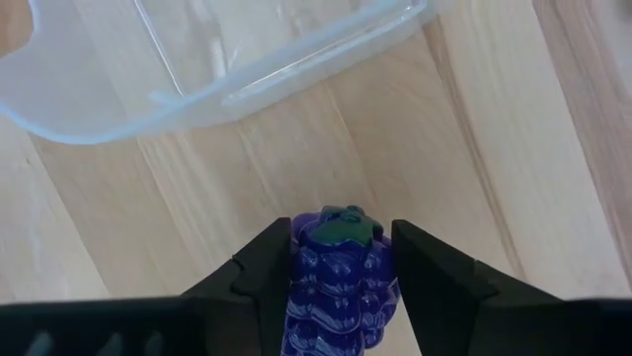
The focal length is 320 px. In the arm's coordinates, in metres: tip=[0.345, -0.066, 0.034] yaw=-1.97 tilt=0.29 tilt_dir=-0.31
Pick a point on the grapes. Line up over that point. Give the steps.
Grapes: pixel (340, 281)
Where the gripper would land: (348, 237)
Gap right in the picture ≈ -0.003 m
Gap up in the picture ≈ -0.010 m
Picture right, in the arm's axes = (cos(yaw), sin(yaw)) = (cos(-1.97), sin(-1.97)) = (-0.389, -0.921)
Picture up, in the arm's axes = (-sin(yaw), cos(yaw)) = (0.921, -0.389)
Move = gap right · picture right + gap up · picture up = -0.003 · (-0.389, -0.921) + (-0.010) · (0.921, -0.389) = (-0.008, 0.007) m
Goal = tip + move = (0.345, -0.066) + (-0.008, 0.007) = (0.337, -0.059) m
Length of the move = √((-0.008)² + 0.007²) = 0.011 m
Lined up before the move (within 0.02 m)? 0.011 < 0.02, so yes
